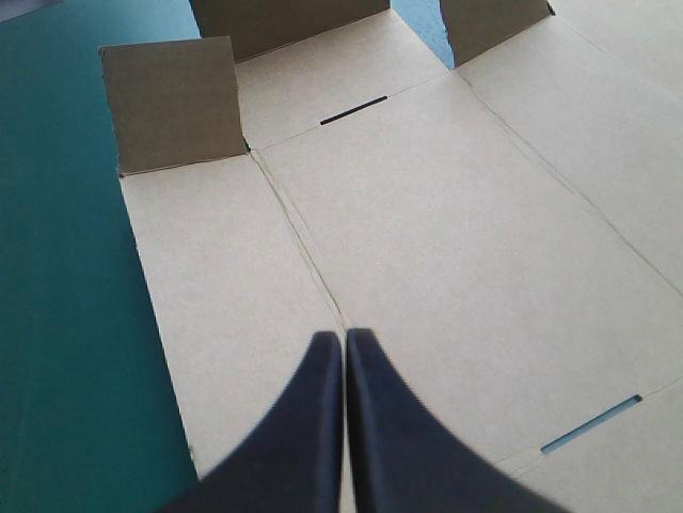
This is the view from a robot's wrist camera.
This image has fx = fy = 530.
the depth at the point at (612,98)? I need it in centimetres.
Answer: 38.6 cm
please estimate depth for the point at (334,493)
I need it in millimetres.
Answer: 63 mm
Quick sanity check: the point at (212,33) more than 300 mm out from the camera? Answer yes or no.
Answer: yes
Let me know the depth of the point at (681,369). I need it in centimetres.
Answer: 26.9 cm
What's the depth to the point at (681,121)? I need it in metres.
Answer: 0.364 m
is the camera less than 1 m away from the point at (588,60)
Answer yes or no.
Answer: yes
